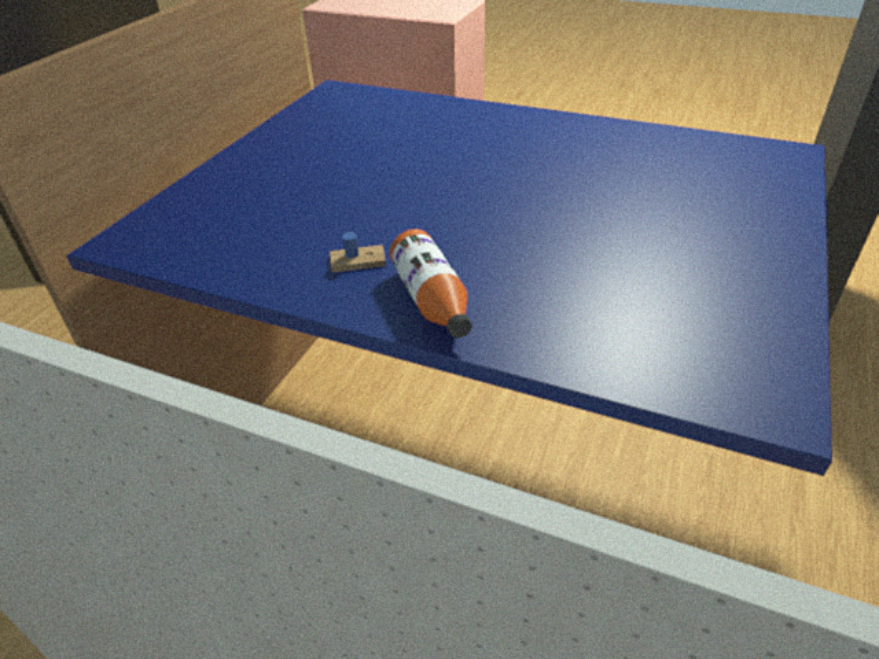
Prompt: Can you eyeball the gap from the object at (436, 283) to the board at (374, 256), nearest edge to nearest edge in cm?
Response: roughly 2.4 cm

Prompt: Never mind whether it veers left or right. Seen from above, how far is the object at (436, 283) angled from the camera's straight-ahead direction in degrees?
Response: roughly 19 deg

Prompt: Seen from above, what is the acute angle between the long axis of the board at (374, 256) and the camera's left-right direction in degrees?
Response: roughly 10 deg

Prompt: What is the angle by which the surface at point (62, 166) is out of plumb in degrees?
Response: roughly 0 deg

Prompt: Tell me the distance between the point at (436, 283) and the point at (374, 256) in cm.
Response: roughly 18.8 cm

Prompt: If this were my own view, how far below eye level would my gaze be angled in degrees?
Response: roughly 40 deg

